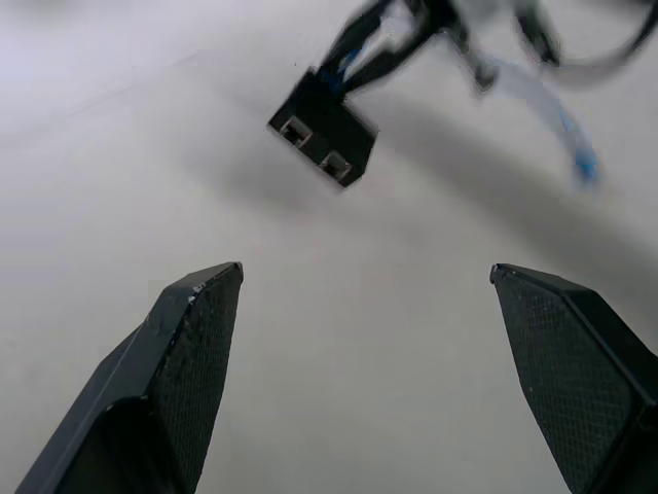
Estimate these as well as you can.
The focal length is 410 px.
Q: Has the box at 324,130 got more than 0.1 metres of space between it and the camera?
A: yes
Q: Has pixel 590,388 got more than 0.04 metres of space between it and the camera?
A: yes
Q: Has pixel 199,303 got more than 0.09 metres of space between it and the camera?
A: no
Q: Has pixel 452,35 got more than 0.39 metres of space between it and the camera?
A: no
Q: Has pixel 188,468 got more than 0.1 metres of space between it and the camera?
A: no
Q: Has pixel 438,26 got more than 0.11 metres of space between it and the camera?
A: yes
